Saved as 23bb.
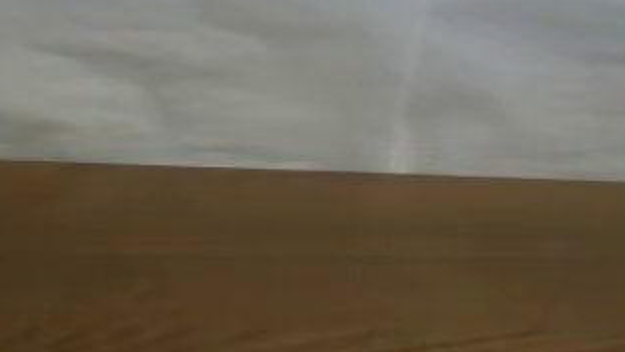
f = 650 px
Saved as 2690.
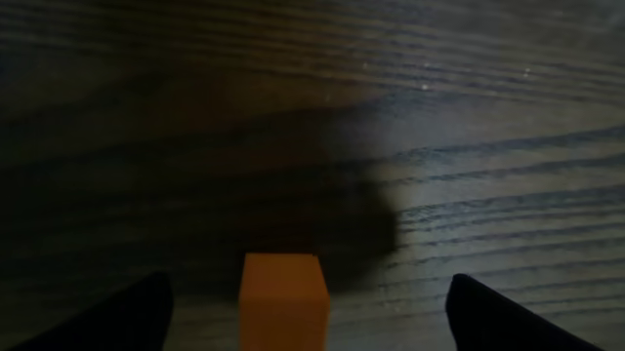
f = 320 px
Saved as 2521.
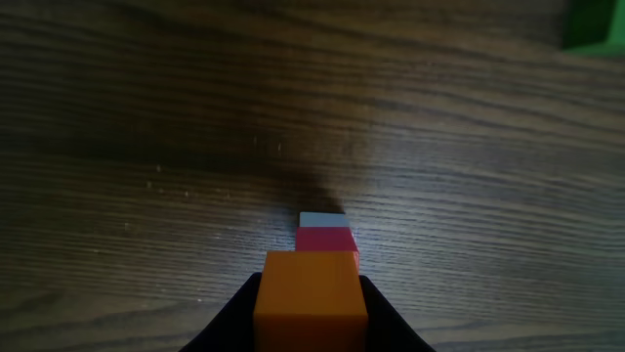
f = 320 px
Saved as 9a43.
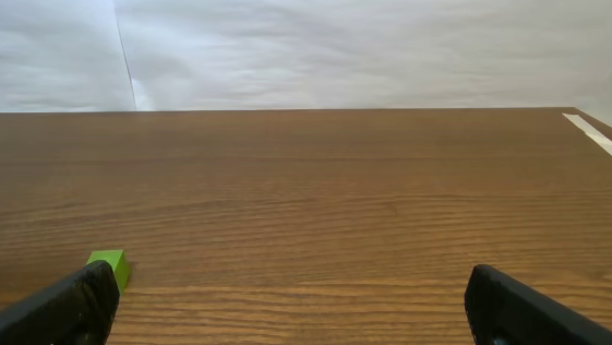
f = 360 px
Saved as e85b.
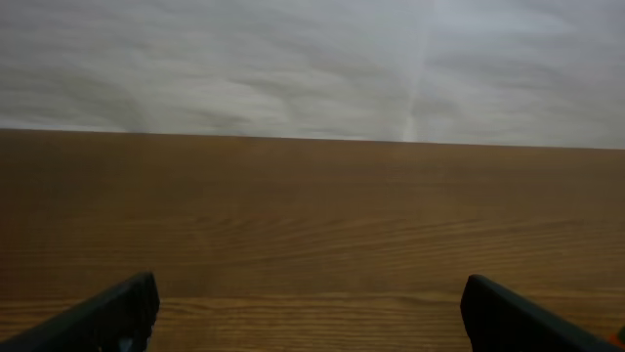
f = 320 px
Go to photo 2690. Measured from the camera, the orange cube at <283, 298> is 8.3 centimeters away.
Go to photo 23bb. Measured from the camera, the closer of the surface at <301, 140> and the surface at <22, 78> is the surface at <22, 78>.
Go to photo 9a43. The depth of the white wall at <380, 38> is 57.5 centimeters.
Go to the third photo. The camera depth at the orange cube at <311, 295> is 7.4 centimeters.
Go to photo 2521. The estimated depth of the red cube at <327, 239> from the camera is 13.8 centimeters.
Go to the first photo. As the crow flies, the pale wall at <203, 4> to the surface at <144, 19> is 5.4 centimeters.
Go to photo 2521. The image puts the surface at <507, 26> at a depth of 15.8 centimeters.
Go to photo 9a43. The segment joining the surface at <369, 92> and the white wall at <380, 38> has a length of 9.0 centimeters.
